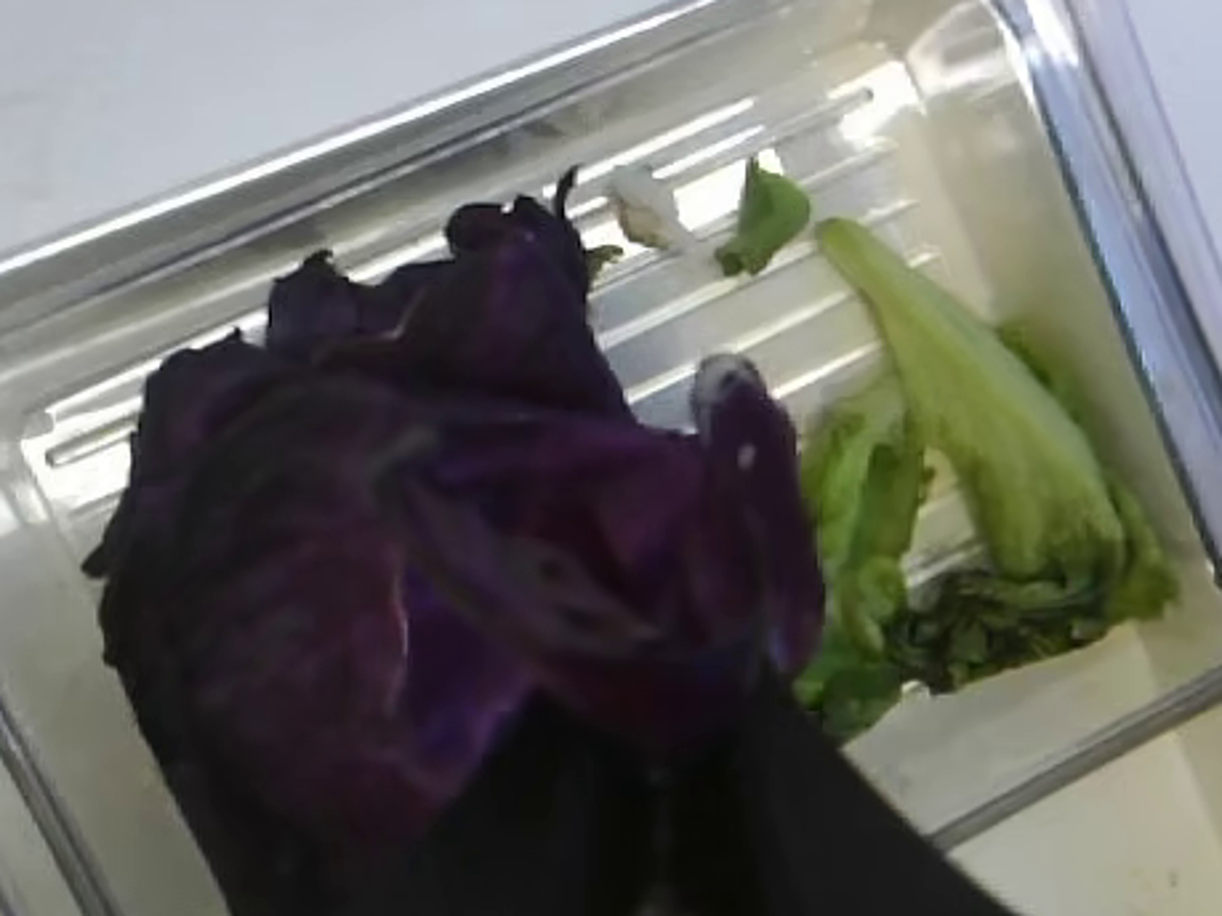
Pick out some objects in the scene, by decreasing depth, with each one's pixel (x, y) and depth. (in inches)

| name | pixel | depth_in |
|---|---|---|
| green lettuce leaf | [1036, 493] | 9.5 |
| green lettuce leaf | [773, 211] | 9.4 |
| green lettuce leaf | [863, 472] | 9.4 |

